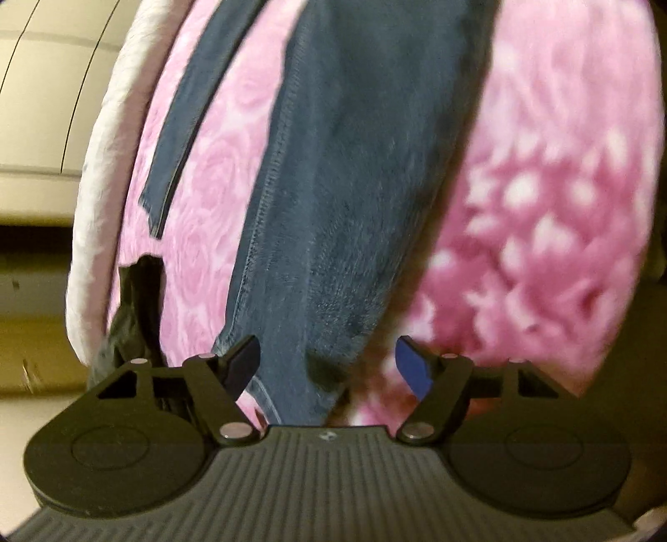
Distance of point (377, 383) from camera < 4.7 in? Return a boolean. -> False
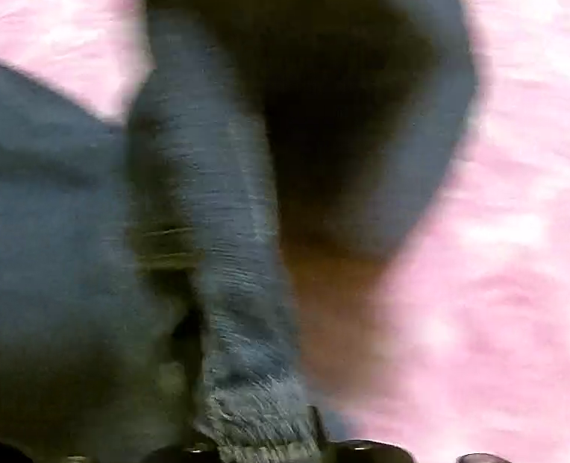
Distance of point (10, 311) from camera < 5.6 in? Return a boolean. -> False
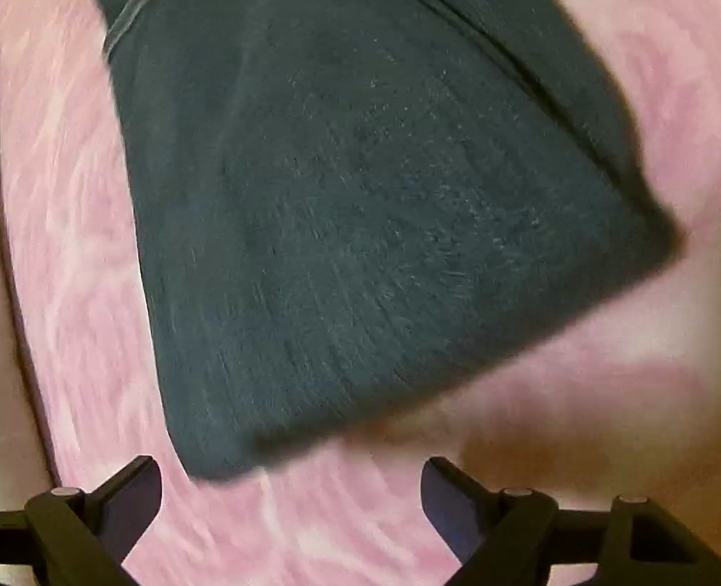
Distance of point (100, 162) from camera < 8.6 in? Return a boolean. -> False
